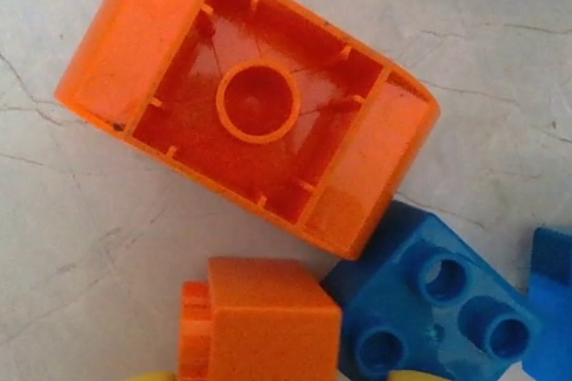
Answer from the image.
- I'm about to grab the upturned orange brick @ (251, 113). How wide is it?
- 31 millimetres
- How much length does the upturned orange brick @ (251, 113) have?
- 56 millimetres
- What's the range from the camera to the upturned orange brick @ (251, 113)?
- 88 millimetres
